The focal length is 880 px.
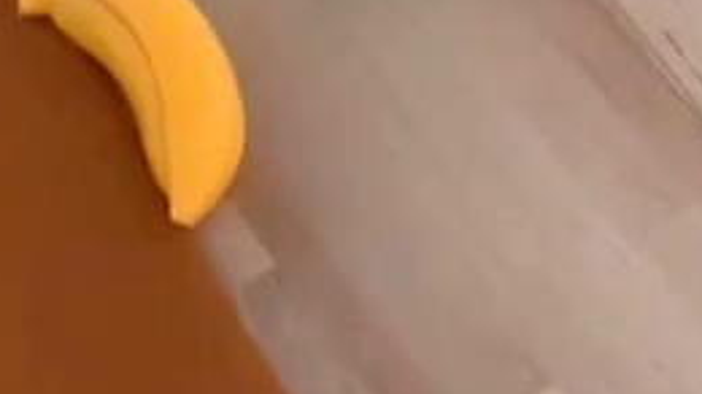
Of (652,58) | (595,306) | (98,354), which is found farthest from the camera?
(652,58)

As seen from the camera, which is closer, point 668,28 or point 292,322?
point 292,322

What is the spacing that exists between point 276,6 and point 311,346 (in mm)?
117

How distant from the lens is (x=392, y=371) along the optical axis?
267mm

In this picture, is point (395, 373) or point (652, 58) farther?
point (652, 58)

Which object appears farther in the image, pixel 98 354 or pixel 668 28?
pixel 668 28

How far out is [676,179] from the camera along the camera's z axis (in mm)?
292

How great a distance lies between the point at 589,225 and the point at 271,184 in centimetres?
10.2

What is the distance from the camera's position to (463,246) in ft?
0.921

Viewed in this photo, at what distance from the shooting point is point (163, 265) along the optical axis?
10.40 inches

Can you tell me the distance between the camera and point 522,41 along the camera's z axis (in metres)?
0.305

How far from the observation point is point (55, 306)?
0.848ft

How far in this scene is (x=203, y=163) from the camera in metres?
0.261

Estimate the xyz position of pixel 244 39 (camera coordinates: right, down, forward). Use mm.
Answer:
(-37, -52, 300)

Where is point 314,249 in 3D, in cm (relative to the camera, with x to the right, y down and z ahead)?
(-1.2, 1.7, 27.8)

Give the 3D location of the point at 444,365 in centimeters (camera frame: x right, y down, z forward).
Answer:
(2.8, 5.2, 26.8)

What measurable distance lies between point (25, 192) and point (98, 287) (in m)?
0.039

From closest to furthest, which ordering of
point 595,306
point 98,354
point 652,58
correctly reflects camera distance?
point 98,354, point 595,306, point 652,58

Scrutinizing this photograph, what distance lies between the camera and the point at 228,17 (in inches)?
11.89

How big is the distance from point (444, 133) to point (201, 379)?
0.112 m

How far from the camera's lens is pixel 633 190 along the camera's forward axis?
0.952 ft

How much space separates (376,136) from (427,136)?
0.017m
